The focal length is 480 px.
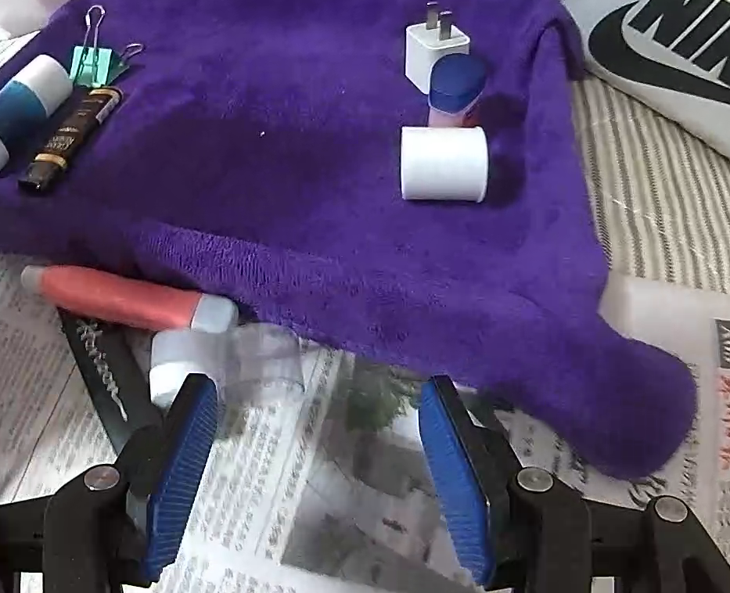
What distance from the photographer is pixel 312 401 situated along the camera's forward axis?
153mm

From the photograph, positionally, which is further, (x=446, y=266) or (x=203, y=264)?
(x=446, y=266)

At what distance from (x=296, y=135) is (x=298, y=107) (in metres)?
0.022

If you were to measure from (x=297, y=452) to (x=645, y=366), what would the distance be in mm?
107

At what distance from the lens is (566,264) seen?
0.133m

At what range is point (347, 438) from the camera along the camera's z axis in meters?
0.147

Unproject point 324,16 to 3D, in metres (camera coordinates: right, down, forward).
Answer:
(-0.021, -0.166, 0.251)

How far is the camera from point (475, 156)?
0.166 metres

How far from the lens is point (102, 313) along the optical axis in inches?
5.93

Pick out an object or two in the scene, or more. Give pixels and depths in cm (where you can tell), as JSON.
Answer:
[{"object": "pink tube", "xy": [129, 299], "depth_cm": 15.1}, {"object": "clear bottle", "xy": [223, 357]}, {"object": "towel", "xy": [309, 201], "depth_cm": 19.0}]

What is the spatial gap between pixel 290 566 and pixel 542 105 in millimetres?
199

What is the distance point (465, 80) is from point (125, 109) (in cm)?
18.3

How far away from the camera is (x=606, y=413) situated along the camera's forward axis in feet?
0.409

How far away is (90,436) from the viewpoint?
0.472 feet

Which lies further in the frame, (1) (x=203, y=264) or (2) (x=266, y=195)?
(2) (x=266, y=195)

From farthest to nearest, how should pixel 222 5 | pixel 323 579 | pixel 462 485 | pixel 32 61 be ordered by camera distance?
pixel 222 5, pixel 32 61, pixel 323 579, pixel 462 485

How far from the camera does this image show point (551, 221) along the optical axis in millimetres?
150

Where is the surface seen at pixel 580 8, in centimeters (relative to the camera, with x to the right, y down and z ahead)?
(12.0, -15.0, 20.6)
